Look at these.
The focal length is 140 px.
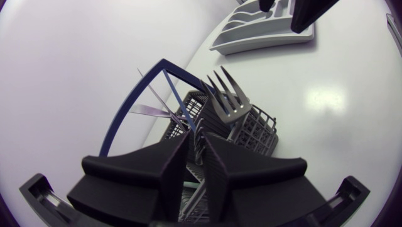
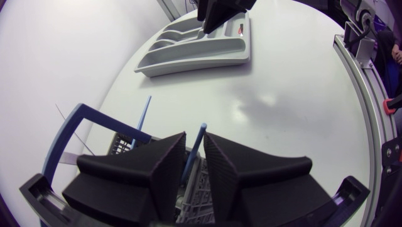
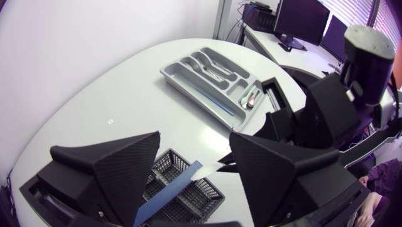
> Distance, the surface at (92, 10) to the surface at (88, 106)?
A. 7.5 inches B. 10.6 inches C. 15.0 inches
C
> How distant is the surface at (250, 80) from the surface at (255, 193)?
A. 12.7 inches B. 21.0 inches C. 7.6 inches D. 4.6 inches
B
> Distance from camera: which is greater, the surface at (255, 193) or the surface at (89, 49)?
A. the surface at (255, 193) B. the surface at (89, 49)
B
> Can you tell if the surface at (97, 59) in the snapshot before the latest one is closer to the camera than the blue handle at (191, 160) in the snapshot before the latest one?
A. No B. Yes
A
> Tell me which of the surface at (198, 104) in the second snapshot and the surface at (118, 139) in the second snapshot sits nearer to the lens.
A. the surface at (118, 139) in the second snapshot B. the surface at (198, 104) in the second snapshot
A
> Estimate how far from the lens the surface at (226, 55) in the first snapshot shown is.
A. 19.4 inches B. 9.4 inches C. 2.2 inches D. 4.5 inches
A
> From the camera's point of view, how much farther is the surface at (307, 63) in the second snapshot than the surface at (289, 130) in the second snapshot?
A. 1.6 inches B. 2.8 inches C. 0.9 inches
A
